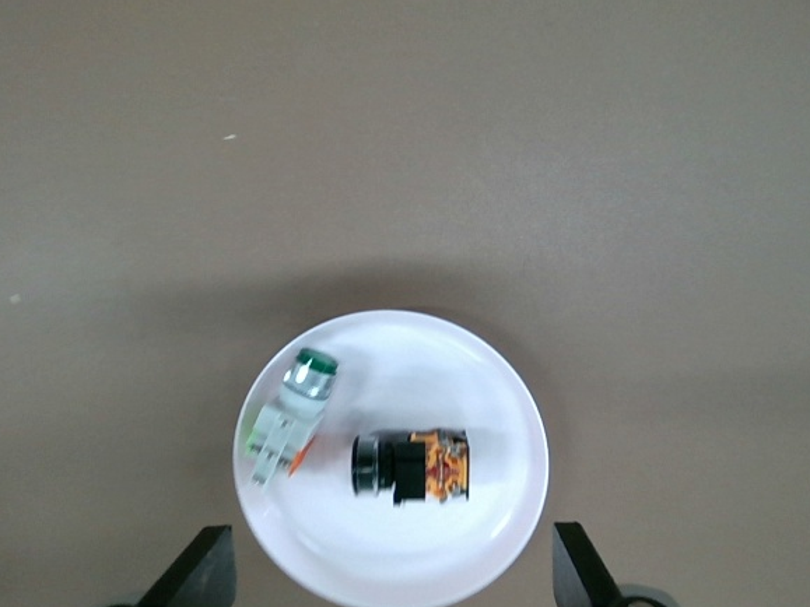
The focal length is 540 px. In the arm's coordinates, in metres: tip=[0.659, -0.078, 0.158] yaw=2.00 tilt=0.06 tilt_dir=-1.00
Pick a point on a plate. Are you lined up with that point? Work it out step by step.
Plate: pixel (414, 372)
Where the gripper would land: (423, 402)
Gap right in the picture: about -0.005 m
Gap up in the picture: about 0.019 m
Picture right, in the arm's axes = (cos(yaw), sin(yaw)) = (cos(2.00), sin(2.00)) = (-0.416, 0.909)
Picture up, in the arm's axes = (-sin(yaw), cos(yaw)) = (-0.909, -0.416)
Move = gap right * picture right + gap up * picture up = -0.005 * (-0.416, 0.909) + 0.019 * (-0.909, -0.416) = (-0.015, -0.012) m
Target = tip + move = (0.659, -0.078) + (-0.015, -0.012) = (0.644, -0.090) m
Length of the move = sqrt((-0.015)^2 + (-0.012)^2) = 0.019 m
Lined up (within 0.02 m)? 0.019 < 0.02, so yes
